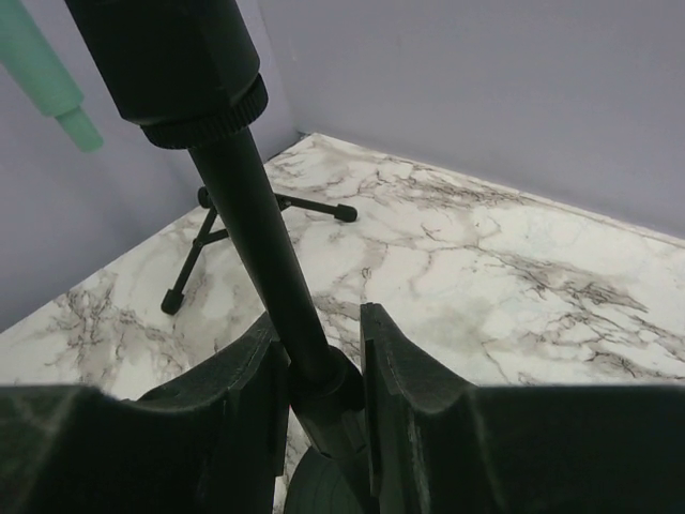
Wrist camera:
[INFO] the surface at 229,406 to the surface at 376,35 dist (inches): 17
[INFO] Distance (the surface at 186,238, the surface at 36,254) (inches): 6
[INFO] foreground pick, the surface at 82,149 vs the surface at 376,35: surface at 82,149
